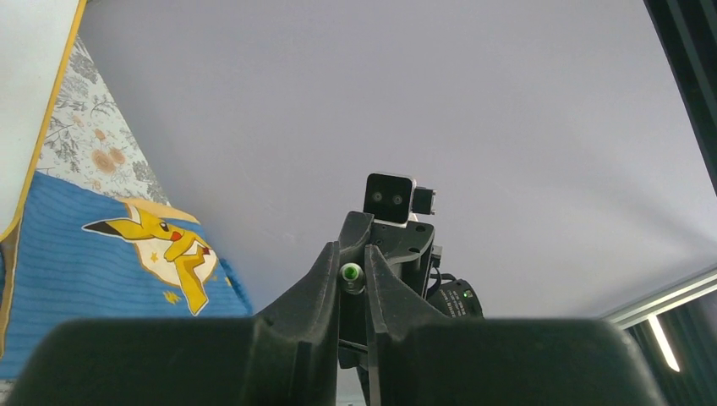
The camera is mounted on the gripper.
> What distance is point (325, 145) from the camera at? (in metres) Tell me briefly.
About 0.711 m from the camera.
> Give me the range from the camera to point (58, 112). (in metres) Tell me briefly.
About 0.502 m.
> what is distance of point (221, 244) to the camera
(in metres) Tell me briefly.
Point (221, 244) sits about 0.738 m away.
